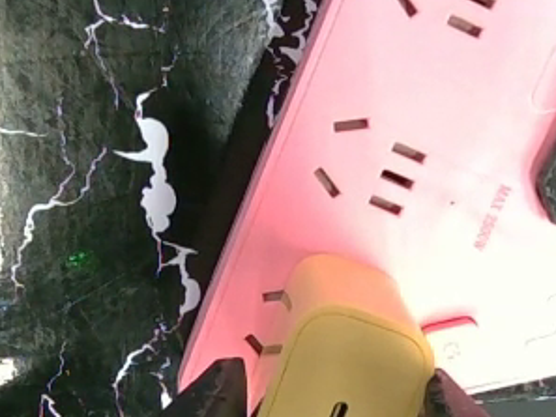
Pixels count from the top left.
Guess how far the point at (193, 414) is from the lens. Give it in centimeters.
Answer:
11.2
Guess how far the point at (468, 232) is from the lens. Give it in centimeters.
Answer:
16.8
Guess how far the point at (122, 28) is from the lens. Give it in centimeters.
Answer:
18.1
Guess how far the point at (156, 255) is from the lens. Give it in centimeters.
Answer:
19.4
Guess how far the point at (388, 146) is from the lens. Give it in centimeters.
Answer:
16.4
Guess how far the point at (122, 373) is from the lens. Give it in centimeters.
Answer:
19.9
